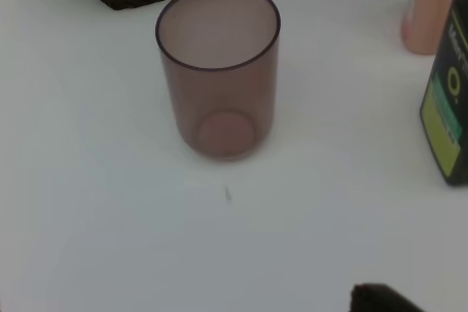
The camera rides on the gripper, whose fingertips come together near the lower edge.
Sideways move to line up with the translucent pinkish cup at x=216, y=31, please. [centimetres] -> 3.4cm to the right
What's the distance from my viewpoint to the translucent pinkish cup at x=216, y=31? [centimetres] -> 37.9cm
